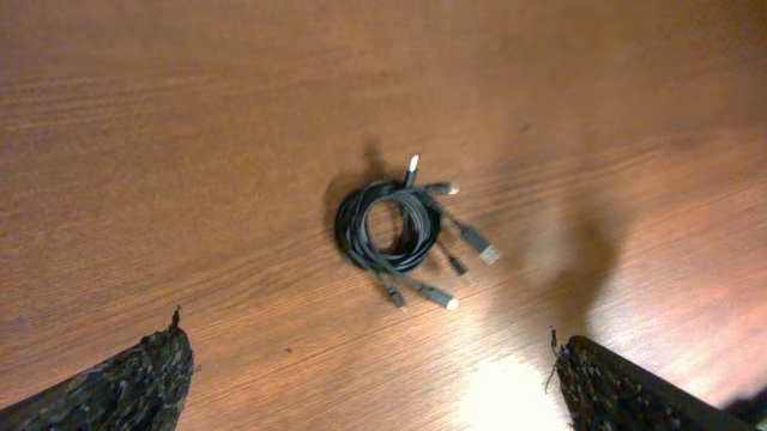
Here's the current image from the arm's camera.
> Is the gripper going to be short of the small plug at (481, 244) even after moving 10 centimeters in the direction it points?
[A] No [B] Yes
[B] Yes
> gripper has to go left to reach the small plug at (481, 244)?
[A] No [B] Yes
[A] No
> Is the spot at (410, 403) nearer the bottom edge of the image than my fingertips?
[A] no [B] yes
[B] yes
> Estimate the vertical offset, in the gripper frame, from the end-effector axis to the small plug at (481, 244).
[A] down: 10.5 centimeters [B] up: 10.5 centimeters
[A] down: 10.5 centimeters
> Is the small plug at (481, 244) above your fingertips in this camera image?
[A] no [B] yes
[B] yes
